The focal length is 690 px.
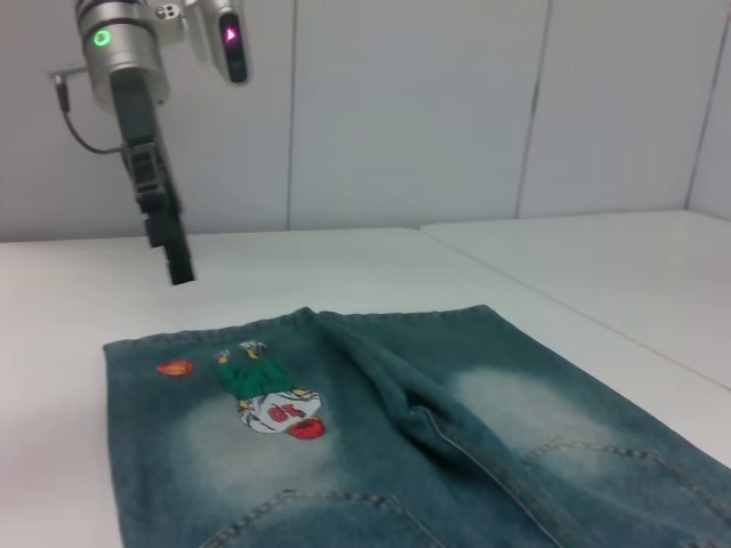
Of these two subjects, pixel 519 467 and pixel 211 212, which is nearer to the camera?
pixel 519 467

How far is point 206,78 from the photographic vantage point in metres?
0.880

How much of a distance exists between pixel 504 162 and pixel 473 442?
0.713 m

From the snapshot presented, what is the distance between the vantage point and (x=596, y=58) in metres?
1.080

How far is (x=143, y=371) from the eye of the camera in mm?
564

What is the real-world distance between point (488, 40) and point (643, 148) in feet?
1.194

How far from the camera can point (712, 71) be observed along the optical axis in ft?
3.848

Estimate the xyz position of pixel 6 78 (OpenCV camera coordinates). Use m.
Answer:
(-0.420, -0.228, 0.801)

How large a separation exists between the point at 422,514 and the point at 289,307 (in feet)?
1.123

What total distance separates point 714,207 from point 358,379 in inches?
35.90

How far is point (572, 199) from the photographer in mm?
1165

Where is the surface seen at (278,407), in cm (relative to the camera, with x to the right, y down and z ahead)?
(-7.2, 9.9, 52.4)

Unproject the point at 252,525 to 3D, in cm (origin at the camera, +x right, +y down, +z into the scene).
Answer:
(-6.8, 14.1, 39.5)

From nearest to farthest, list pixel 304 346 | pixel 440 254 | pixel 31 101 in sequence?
1. pixel 304 346
2. pixel 31 101
3. pixel 440 254

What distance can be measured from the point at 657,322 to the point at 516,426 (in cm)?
30.3

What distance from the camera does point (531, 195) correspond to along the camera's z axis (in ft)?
3.710

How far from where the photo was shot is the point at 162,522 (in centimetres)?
39.4

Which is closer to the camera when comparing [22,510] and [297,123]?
[22,510]

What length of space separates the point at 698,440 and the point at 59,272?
25.73 inches

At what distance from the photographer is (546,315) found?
2.426 feet

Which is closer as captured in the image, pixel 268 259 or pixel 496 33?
pixel 268 259

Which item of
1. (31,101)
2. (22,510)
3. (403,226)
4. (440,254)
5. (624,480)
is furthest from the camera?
(403,226)

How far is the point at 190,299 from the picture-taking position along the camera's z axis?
2.360 ft
